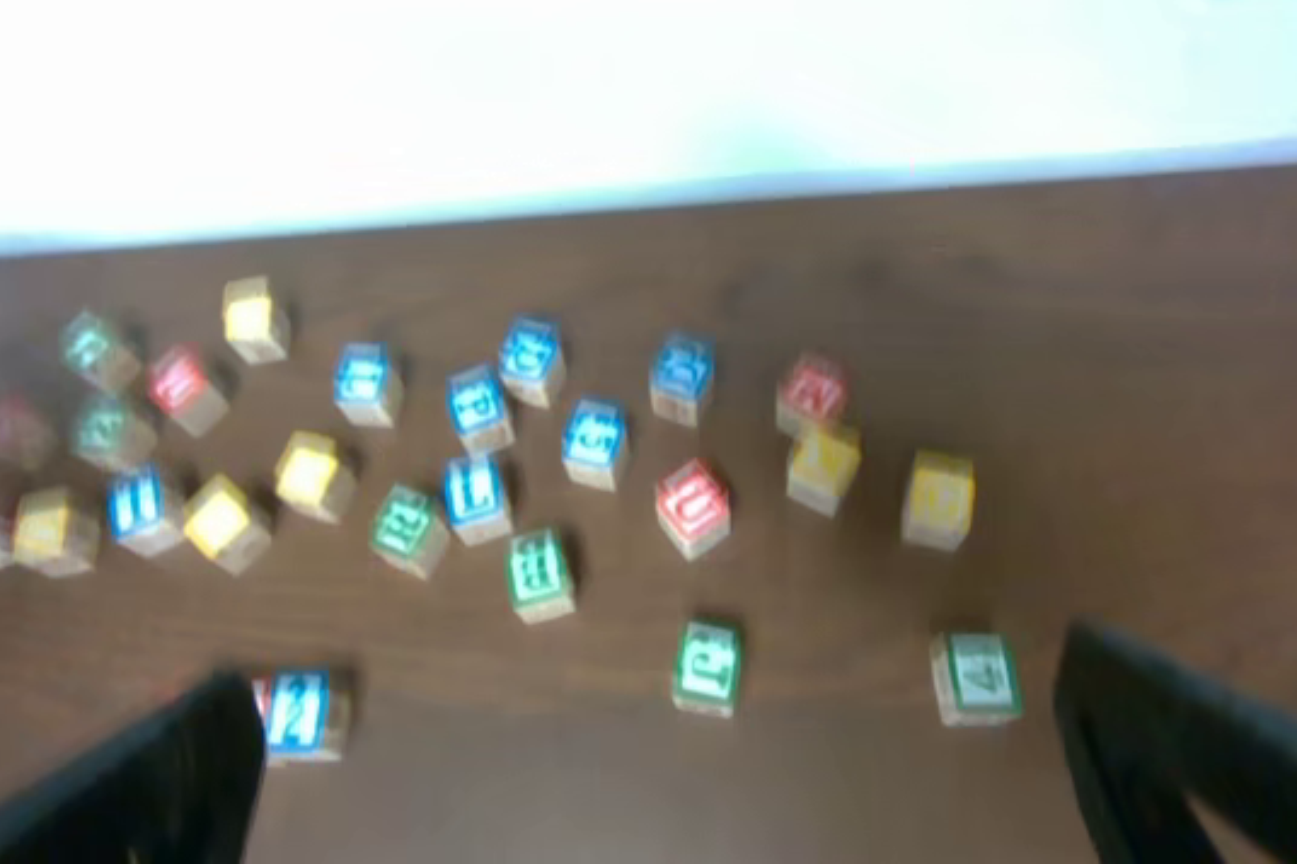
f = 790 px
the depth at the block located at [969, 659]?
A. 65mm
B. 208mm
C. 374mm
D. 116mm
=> C
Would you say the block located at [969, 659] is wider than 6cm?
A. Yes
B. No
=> B
